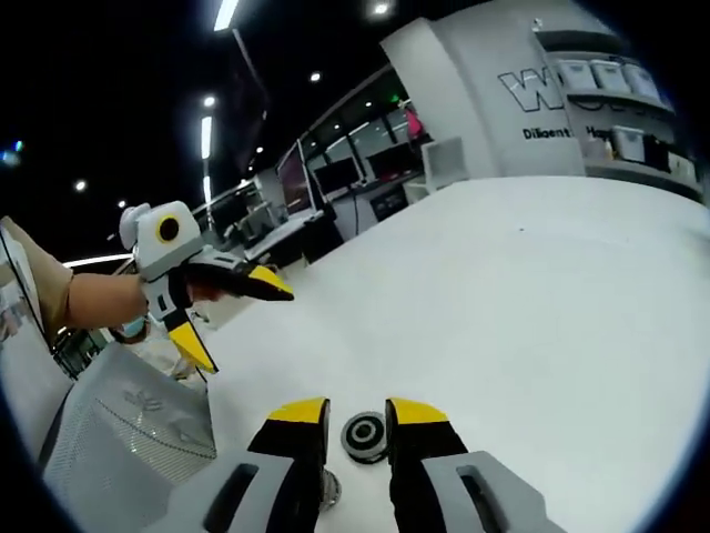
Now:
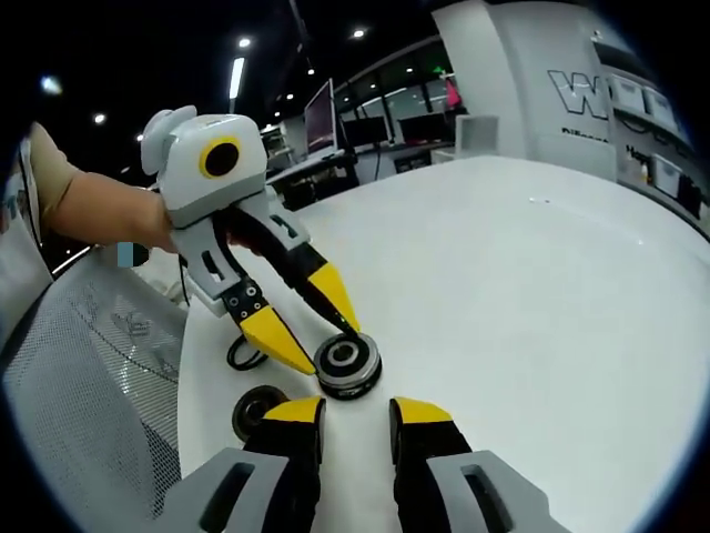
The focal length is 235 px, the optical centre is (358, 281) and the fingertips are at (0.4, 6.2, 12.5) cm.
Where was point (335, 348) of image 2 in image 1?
[357, 427]
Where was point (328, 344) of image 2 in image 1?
[351, 424]
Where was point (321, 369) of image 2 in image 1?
[346, 443]
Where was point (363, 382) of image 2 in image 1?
[381, 451]
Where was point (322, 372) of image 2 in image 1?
[347, 445]
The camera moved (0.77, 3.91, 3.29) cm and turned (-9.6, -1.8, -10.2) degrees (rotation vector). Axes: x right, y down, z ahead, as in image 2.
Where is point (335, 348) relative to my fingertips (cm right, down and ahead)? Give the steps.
In image 1: (357, 427)
Lens distortion: too large to triangulate
Estimated depth ≈ 14.3 cm
Right of the camera = (x − centre x) × depth / focal length = (335 − 358) × 14.3 / 235 = -1.4 cm
Down from the camera = (y − centre y) × depth / focal length = (348 − 281) × 14.3 / 235 = 4.1 cm
Offset = (right, down, depth) − fingertips = (-1.4, 4.1, 14.3) − (0.4, 6.2, 12.5) = (-1.8, -2.1, 1.8) cm
Between the fingers? no
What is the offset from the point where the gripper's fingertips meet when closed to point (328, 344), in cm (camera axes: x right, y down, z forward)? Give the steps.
In image 1: (351, 424)
Lens distortion: too large to triangulate
Estimated depth ≈ 14.7 cm
Right of the camera = (x − centre x) × depth / focal length = (328 − 358) × 14.7 / 235 = -1.9 cm
Down from the camera = (y − centre y) × depth / focal length = (344 − 281) × 14.7 / 235 = 3.9 cm
Offset = (right, down, depth) − fingertips = (-1.9, 3.9, 14.7) − (0.4, 6.2, 12.5) = (-2.3, -2.3, 2.2) cm
Between the fingers? no
